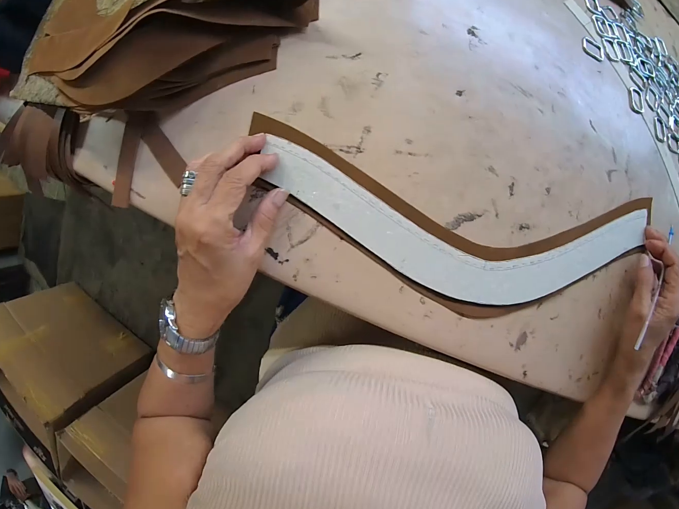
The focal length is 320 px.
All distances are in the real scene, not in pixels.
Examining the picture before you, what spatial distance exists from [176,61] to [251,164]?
0.102 metres

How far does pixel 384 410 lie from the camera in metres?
0.205

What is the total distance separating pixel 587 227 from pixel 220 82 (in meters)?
0.318

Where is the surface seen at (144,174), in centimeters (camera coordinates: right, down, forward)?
(-16.8, -6.8, 22.7)

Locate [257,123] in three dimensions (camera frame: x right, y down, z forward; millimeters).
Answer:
(-61, -96, 213)

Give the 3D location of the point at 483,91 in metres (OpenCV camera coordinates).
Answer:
(0.107, -0.120, 0.193)

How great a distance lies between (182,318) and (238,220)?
0.272 ft

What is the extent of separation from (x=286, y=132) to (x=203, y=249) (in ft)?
0.334

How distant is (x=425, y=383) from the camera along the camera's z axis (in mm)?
220

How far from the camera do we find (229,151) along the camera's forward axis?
0.188 metres

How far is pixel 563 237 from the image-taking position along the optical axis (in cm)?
20.2

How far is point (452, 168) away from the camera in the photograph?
0.206 m

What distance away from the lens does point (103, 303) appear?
3.548 ft

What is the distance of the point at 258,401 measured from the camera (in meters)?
0.225

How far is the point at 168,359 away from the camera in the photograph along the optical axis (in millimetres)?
229

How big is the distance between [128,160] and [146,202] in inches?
1.71

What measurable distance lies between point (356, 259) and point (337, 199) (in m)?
0.044

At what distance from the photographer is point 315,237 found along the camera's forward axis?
0.732 ft
